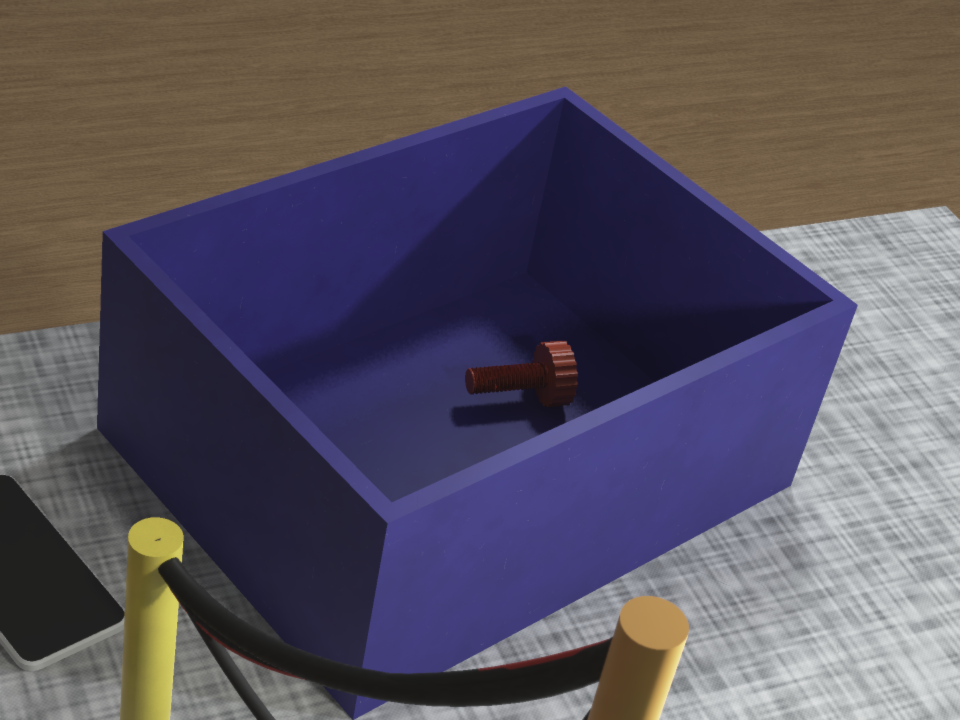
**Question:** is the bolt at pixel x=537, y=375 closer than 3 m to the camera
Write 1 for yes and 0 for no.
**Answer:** 1

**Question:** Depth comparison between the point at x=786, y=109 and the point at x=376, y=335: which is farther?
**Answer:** The point at x=786, y=109

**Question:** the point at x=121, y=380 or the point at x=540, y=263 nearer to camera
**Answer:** The point at x=121, y=380

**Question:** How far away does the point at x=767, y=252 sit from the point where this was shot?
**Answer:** 1.24 m

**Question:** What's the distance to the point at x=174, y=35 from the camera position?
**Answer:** 2.96 m

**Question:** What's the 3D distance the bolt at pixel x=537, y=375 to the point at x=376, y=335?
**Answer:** 0.14 m

